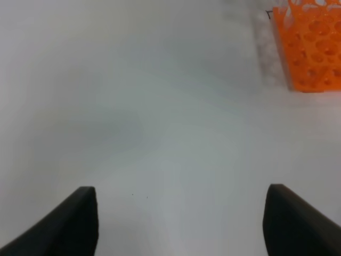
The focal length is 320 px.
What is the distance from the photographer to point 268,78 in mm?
461

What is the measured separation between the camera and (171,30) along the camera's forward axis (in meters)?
0.50

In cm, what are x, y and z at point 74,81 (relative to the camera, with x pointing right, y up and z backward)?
(-13.5, 6.6, -44.2)

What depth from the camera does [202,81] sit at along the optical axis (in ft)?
1.48

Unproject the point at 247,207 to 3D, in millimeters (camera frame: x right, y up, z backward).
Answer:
(83, -87, -365)

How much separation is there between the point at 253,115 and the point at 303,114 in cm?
6.8

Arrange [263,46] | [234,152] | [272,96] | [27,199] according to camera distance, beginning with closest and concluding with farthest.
[27,199]
[234,152]
[272,96]
[263,46]

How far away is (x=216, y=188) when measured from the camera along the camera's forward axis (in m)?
0.37

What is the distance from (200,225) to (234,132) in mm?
128

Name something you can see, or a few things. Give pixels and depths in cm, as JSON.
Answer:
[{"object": "test tube rack", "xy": [314, 48], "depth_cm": 42.8}]

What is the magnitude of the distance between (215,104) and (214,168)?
0.304 ft

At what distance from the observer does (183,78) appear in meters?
0.45

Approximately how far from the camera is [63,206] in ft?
0.34

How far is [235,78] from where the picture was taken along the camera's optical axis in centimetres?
45.9

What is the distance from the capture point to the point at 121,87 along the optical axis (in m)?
0.44

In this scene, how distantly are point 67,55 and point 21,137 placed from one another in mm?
138

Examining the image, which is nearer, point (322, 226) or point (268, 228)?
point (322, 226)

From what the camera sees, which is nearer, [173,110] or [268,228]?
[268,228]
